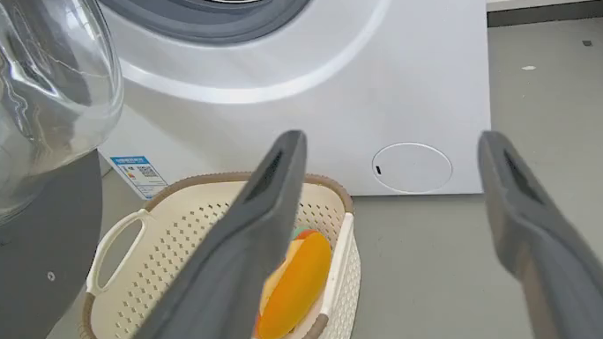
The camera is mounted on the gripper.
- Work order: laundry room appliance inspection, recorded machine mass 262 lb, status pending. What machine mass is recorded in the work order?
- 262 lb
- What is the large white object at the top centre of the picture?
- It is a front-loading washing machine.
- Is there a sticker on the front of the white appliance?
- Yes, a sticker is attached to the front of the appliance.
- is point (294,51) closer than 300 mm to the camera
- No.
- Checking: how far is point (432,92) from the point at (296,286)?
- Around 291 mm.
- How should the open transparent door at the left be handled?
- Swing it gently on its hinge, without forcing it.
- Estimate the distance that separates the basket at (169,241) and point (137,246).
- Close to 50 mm.
